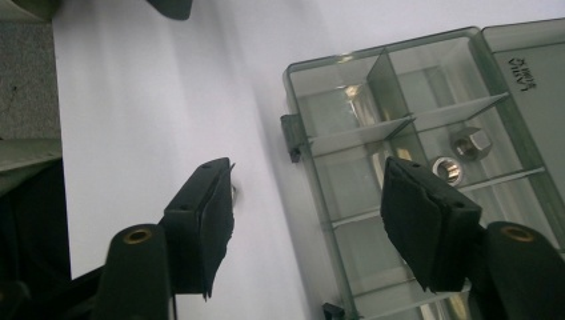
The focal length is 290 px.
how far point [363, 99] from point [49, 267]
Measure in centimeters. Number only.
32.2
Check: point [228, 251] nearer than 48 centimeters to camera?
Yes
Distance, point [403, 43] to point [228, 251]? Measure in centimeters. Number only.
17.5
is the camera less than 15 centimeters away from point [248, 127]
No
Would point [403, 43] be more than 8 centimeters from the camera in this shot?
Yes
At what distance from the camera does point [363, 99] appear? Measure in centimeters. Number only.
21.7
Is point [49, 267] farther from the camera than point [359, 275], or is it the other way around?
point [49, 267]
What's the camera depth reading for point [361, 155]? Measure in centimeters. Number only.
20.7
